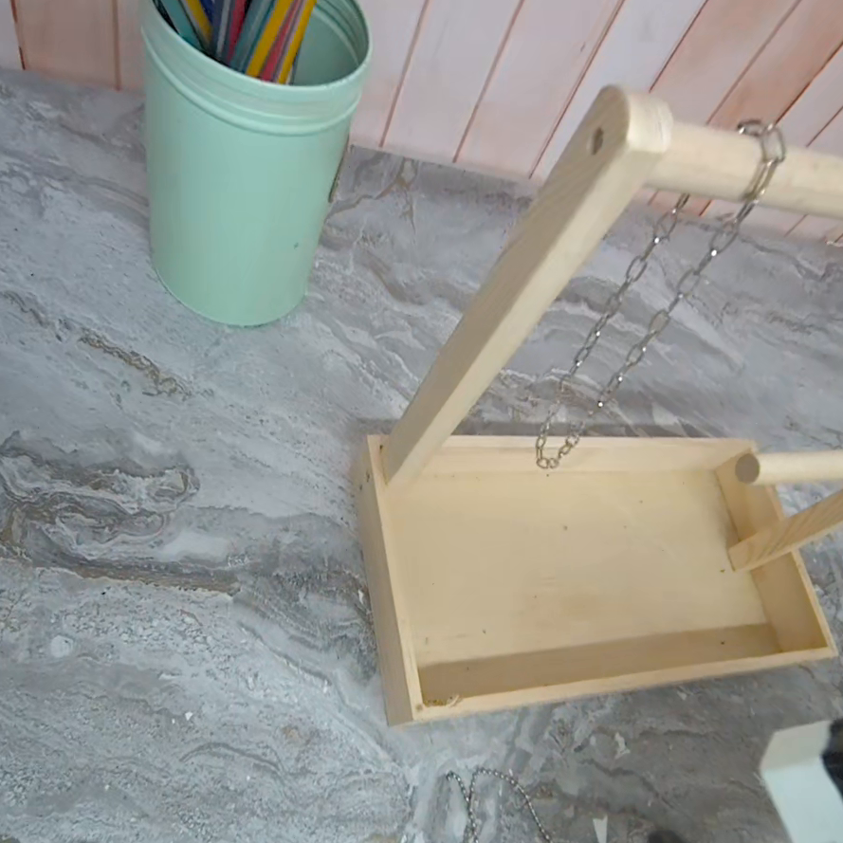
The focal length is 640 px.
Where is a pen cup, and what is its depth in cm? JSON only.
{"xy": [247, 142], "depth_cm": 30.0}
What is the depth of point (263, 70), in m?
0.282
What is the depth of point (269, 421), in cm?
39.1
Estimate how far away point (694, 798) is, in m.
0.380
